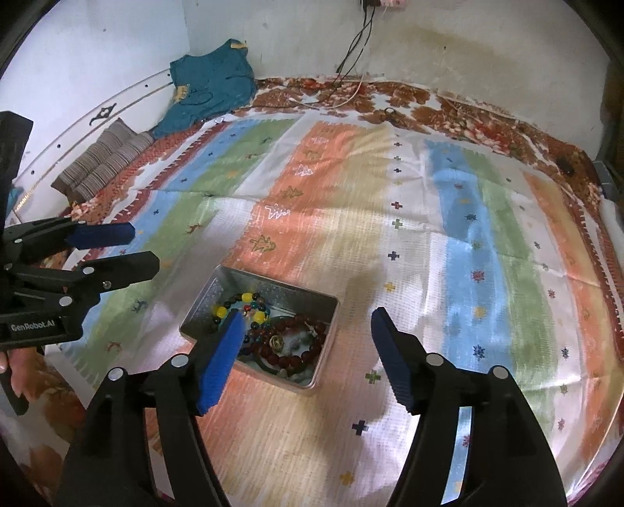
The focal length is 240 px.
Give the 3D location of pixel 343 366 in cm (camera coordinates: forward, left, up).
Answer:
(23.4, -3.4, -11.8)

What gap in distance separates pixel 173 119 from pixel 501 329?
3.603ft

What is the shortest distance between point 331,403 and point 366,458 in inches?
2.81

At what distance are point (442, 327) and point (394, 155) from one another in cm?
39.7

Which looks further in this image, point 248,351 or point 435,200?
point 435,200

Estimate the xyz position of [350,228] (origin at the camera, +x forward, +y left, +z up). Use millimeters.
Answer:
(361, -60, 41)

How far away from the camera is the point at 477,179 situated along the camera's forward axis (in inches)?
17.33

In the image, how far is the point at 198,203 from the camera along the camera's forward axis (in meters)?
0.410

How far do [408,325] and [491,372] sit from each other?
21.1 cm

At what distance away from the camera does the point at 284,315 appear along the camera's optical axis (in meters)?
0.272

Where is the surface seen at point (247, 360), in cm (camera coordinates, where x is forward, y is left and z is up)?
(24.3, 7.1, -11.7)

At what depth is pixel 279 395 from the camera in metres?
0.220

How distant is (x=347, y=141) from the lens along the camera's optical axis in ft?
1.746

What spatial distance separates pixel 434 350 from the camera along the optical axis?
0.236 metres

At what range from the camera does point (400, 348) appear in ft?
0.270

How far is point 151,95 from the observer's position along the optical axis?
2.369 feet

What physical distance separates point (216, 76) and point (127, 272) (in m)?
1.064

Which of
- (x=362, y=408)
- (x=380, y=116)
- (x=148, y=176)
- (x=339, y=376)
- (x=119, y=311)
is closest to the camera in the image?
(x=362, y=408)

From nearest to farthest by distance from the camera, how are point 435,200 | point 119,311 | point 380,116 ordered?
point 119,311, point 435,200, point 380,116

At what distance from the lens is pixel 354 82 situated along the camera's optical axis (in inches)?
30.29

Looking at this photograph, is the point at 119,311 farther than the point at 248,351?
Yes

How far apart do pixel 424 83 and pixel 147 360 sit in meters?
1.151

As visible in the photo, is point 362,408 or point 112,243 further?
point 362,408
